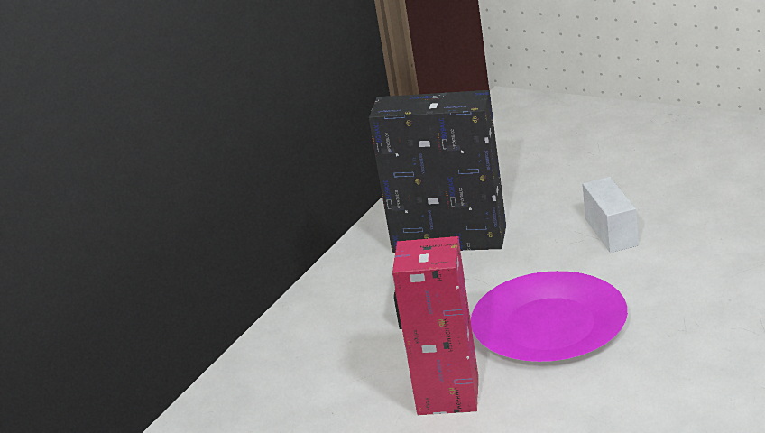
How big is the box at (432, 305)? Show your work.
Physical size ≈ 21.3 cm
Edge pixels: (423, 239), (448, 412)
Size in pixels = √((448 - 423)² + (412 - 239)²) = 175 px
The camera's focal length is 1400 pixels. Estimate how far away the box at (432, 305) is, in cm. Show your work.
Depth = focal length × physical size / size in pixels = 1400 × 21.3 / 175 = 170.4 cm
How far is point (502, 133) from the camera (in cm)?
225.2
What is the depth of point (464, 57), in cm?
466.4
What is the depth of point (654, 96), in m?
2.259
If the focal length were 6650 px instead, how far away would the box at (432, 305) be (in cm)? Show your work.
Depth = focal length × physical size / size in pixels = 6650 × 21.3 / 175 = 809.4 cm
